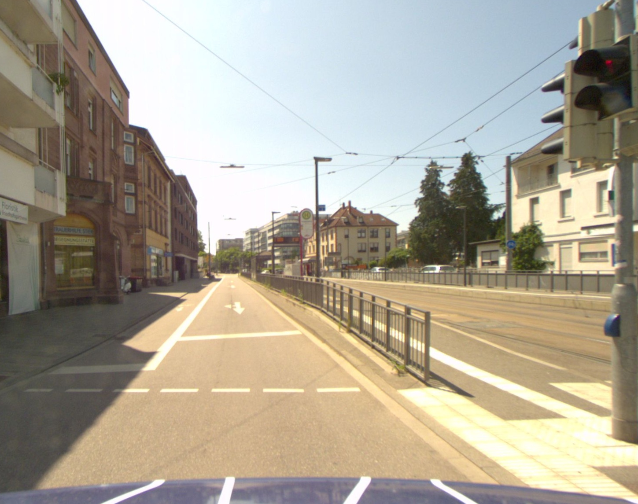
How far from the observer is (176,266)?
49080mm

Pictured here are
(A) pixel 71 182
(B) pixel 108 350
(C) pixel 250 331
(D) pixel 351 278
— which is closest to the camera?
(B) pixel 108 350

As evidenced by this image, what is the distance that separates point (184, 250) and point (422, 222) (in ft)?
112

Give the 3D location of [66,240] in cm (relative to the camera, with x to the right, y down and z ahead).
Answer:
(-1065, -51, 1500)

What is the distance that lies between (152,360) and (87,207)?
11668 millimetres

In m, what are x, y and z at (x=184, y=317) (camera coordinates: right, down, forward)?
(-5.02, 2.39, 13.88)

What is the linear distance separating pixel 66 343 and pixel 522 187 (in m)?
38.8

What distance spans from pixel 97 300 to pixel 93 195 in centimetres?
465

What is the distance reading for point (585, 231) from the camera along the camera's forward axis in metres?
30.0

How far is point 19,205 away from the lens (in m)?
8.95

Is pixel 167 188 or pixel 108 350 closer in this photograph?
pixel 108 350

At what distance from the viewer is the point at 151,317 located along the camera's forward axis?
45.2ft

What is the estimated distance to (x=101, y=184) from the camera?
53.5ft

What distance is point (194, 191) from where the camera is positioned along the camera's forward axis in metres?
76.9

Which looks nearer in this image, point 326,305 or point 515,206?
point 326,305

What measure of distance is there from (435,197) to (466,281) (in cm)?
3573

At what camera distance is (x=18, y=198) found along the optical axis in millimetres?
8930

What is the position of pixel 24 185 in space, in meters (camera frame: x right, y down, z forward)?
(-7.74, -1.80, 9.23)

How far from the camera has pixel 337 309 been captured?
958 cm

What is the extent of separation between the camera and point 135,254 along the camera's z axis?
32.2 m

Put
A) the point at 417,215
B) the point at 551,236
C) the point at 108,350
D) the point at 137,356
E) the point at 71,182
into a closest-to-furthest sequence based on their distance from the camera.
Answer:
the point at 137,356, the point at 108,350, the point at 71,182, the point at 551,236, the point at 417,215

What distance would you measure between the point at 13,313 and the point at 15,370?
702cm

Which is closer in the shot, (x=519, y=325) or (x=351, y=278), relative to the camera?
(x=519, y=325)
